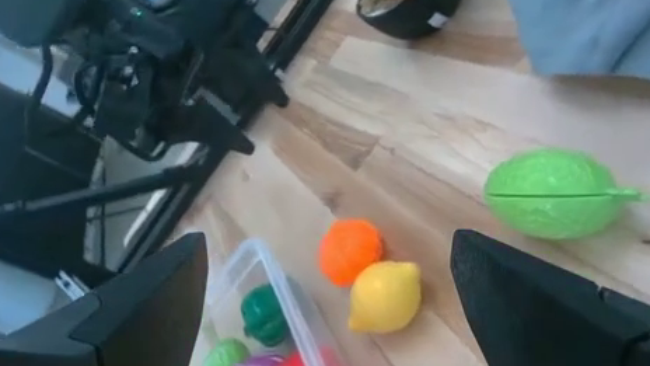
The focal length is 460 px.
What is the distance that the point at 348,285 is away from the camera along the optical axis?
13.98 inches

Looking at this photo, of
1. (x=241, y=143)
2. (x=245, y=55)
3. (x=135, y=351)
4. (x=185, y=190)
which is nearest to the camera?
(x=135, y=351)

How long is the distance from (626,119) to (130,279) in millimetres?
296

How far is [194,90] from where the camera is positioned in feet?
1.233

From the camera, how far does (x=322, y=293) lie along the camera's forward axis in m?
0.393

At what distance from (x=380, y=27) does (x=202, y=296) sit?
1.296ft

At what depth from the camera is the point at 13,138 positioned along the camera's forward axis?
369.3cm

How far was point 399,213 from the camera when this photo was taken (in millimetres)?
372

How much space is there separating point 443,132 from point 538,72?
3.48 inches

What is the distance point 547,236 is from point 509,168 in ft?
0.137

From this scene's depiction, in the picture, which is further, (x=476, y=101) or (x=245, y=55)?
(x=476, y=101)

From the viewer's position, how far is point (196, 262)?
0.094 meters

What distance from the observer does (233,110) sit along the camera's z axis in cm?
67.0

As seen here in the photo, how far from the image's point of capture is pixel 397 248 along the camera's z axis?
35.7 cm

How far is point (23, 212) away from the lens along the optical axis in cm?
58.9

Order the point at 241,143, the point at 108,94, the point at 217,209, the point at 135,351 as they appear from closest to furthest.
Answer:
the point at 135,351 → the point at 108,94 → the point at 241,143 → the point at 217,209

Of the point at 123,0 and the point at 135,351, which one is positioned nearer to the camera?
the point at 135,351

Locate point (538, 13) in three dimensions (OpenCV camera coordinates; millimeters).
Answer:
(145, -116, 318)

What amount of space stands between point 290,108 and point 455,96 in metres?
0.261

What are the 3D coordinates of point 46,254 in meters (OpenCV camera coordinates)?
(-0.400, 0.103, 0.624)

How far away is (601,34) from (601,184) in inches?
3.72

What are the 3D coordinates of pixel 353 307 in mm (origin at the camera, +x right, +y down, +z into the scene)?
(19, 85, 315)

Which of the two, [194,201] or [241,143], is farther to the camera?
[194,201]
